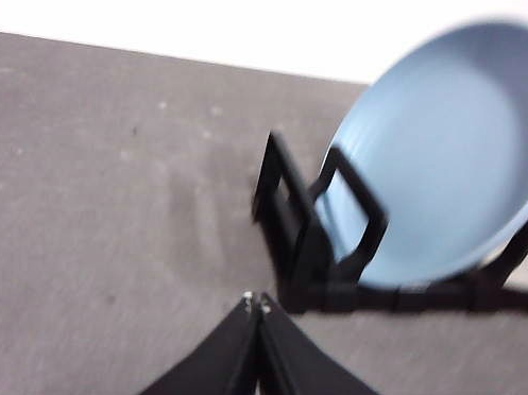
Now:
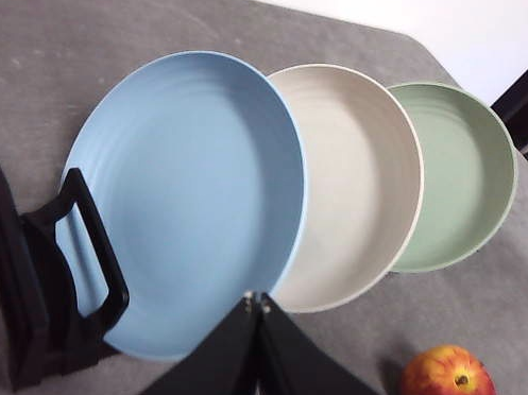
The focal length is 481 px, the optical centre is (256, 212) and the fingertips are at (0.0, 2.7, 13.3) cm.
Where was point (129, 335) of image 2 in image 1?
[380, 280]
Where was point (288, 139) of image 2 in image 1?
out of view
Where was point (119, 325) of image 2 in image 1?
[375, 259]
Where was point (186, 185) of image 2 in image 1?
[437, 153]
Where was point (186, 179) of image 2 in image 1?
[436, 149]
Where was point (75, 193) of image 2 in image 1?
[337, 163]
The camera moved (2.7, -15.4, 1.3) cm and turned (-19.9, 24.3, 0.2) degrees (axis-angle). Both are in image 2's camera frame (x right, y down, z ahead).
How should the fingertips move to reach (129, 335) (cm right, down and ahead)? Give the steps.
In image 1: (380, 280)
Lens distortion: small
Corrected for the turn = (380, 280) rotated by (19.9, -24.3, -0.2) degrees = (171, 109)
Shift in y = 109 - 335 = -226 px
Pixels from centre = 109 - 212 = -103 px
Depth = (focal length · move down - pixels from centre · move ahead) / shift = (481 · (-15.4) - (-103) · 1.3) / (-226) = (-7407.4 - (-133.9)) / (-226) = -7273.5 / (-226) = 32.2 cm
Right of the camera = (x - centre x) · depth / focal length = (129 - 256) · 32.2 / 481 = -8.5 cm
Down from the camera = (y - centre y) · depth / focal length = (335 - 212) · 32.2 / 481 = 8.2 cm
From the fingertips = (right, down, depth) - fingertips = (-8.5, 8.2, 32.2) - (0.0, 2.7, 13.3) = (-8.5, 5.5, 18.9) cm
Between the fingers? no
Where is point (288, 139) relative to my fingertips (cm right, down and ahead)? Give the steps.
In image 1: out of view, so can't triangulate
Estimated depth ≈ 29.6 cm
Right of the camera = (x - centre x) · depth / focal length = (288 - 256) · 29.6 / 481 = 2.0 cm
Down from the camera = (y - centre y) · depth / focal length = (139 - 212) · 29.6 / 481 = -4.5 cm
From the fingertips = (right, down, depth) - fingertips = (2.0, -4.5, 29.6) - (0.0, 2.7, 13.3) = (2.0, -7.2, 16.3) cm
Between the fingers? no
